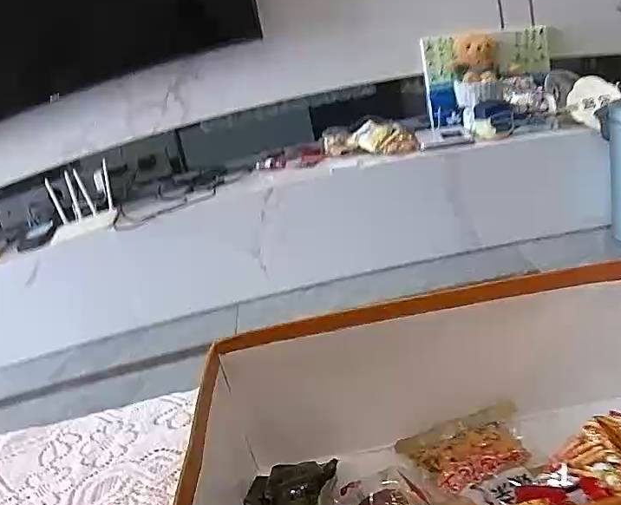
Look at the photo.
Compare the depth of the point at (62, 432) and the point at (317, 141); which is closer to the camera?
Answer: That would be the point at (62, 432).
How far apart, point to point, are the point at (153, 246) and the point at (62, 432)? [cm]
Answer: Best guess: 116 cm.
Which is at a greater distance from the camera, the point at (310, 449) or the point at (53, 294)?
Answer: It's the point at (53, 294).
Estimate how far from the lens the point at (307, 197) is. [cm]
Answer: Close to 169 cm.
